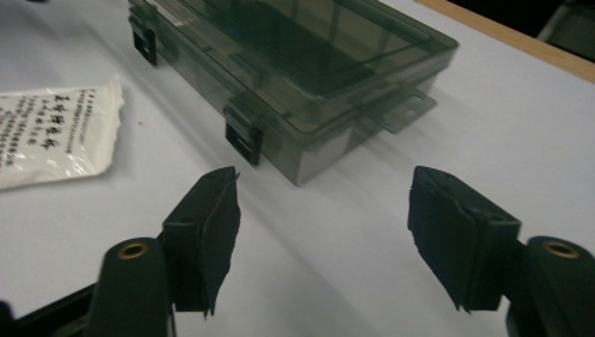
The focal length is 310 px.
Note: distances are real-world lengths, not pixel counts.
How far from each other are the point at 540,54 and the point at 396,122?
303mm

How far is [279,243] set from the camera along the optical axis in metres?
0.144

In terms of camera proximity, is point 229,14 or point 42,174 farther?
point 229,14

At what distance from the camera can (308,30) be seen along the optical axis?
0.274 m

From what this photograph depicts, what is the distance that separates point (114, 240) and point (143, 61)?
14.5cm

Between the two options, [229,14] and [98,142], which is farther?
[229,14]

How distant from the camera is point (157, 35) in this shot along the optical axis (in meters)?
0.202

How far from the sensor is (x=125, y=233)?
0.140 m

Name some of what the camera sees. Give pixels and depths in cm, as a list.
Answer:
- box (295, 77): 12.3 cm

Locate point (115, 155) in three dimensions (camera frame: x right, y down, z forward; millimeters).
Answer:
(-100, -7, 167)

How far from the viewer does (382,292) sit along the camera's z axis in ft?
0.442

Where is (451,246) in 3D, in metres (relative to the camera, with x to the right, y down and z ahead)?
(0.038, 0.019, 0.076)

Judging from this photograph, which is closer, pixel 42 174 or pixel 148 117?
pixel 42 174

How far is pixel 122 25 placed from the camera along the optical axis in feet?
0.825

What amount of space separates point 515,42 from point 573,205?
0.827ft

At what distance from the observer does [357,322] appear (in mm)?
126

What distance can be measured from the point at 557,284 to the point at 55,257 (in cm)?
16.8

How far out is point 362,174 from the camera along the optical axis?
0.578ft
